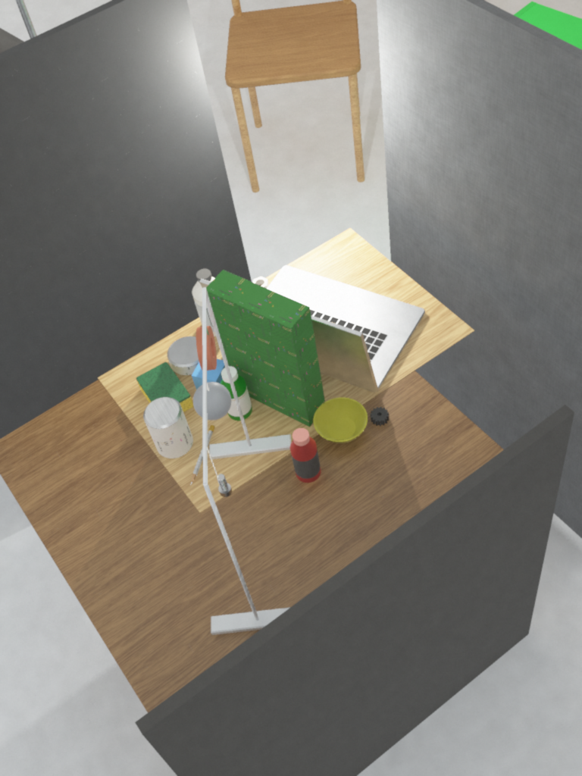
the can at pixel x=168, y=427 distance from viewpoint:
1.67 meters
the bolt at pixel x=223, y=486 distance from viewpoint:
1.31 meters
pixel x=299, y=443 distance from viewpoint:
1.60 meters
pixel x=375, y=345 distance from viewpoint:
1.85 meters
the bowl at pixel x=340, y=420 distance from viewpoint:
1.76 meters
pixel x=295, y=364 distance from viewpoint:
1.61 meters
